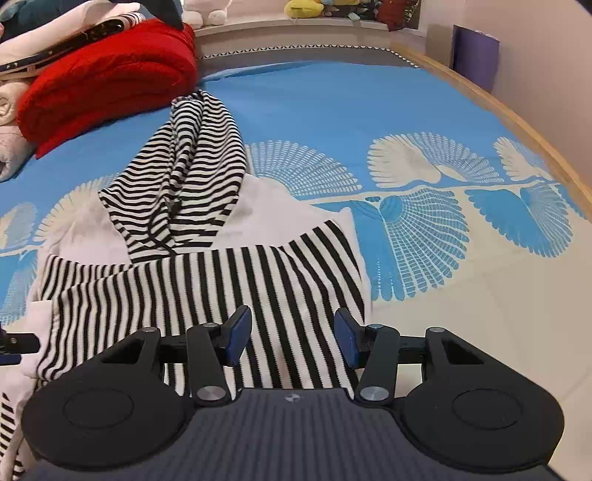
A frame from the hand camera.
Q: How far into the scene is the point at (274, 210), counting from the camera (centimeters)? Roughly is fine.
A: I'd estimate 35 centimeters.
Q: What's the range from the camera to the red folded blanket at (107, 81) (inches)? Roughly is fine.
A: Roughly 19 inches from the viewpoint.
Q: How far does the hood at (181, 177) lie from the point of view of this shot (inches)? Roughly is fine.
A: Around 16 inches.
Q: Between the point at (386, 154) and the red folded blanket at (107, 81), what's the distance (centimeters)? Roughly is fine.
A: Roughly 69 centimeters in a straight line.
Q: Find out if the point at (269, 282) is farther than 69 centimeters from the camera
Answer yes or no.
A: no
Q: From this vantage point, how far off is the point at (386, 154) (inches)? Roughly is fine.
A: 17 inches.
